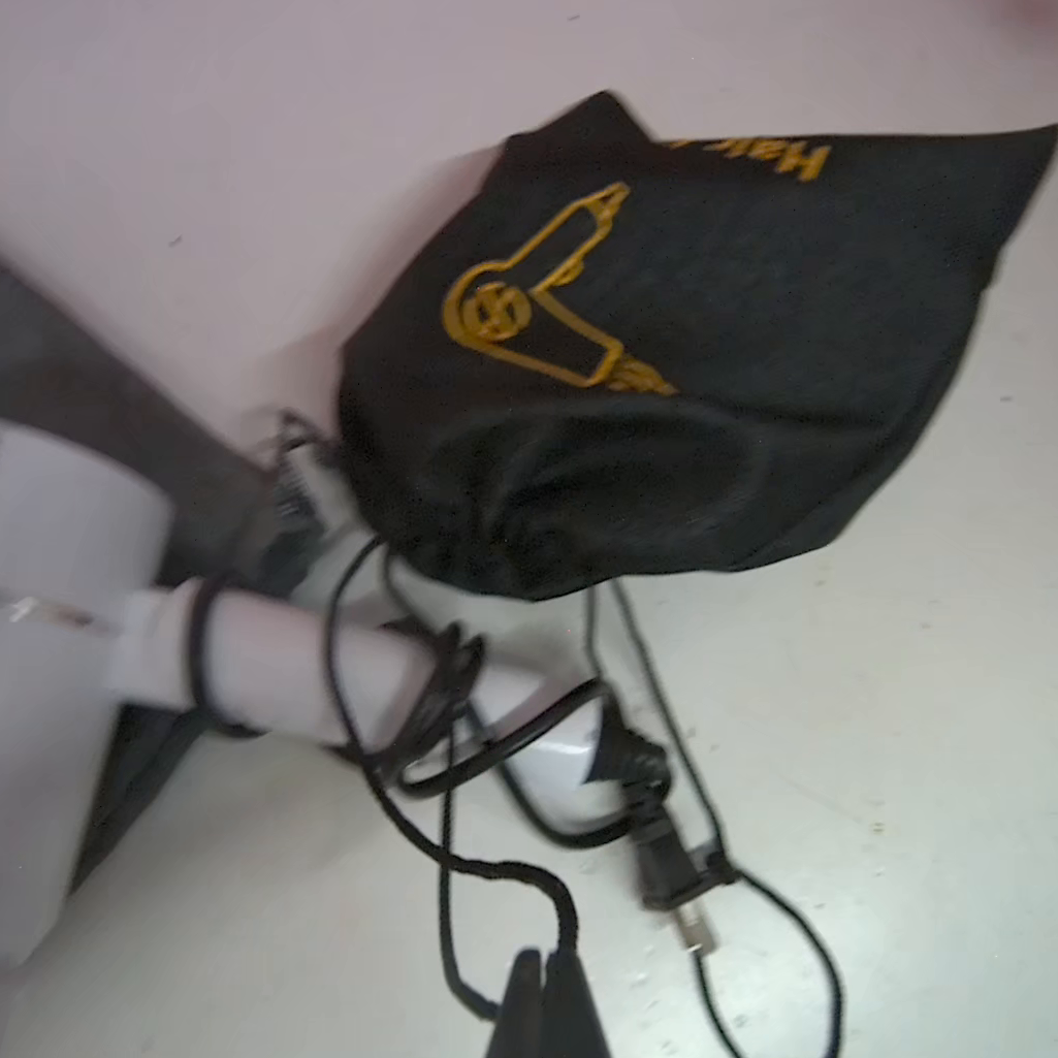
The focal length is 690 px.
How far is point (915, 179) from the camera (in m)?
0.209
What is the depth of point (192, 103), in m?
0.265
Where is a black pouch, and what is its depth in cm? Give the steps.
Position in the image: (651, 365)
Endpoints: (359, 330), (954, 374)
Size in pixels = √((954 − 359)² + (374 − 330)²) = 597 px
Physical size ≈ 18.3 cm
Depth = focal length × physical size ÷ size in pixels = 690 × 18.3 ÷ 597 = 21.2 cm
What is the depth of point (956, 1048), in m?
0.234
